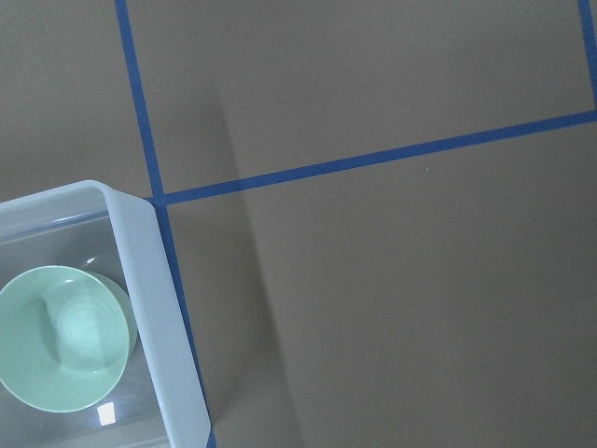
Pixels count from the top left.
From the camera, how far is the bowl @ x=62, y=338?
About 39.6cm.
Could you check if the spot at x=28, y=227 is closer to the camera than 70cm?
yes
If I'm looking through this camera, how far away is the spot at x=233, y=14?
I'd estimate 38.2cm.
What's the distance to the spot at x=406, y=126 from the camera position?
About 38.2cm from the camera.
what's the real distance the spot at x=263, y=131 to the bowl @ x=62, y=338
roughly 26.3cm
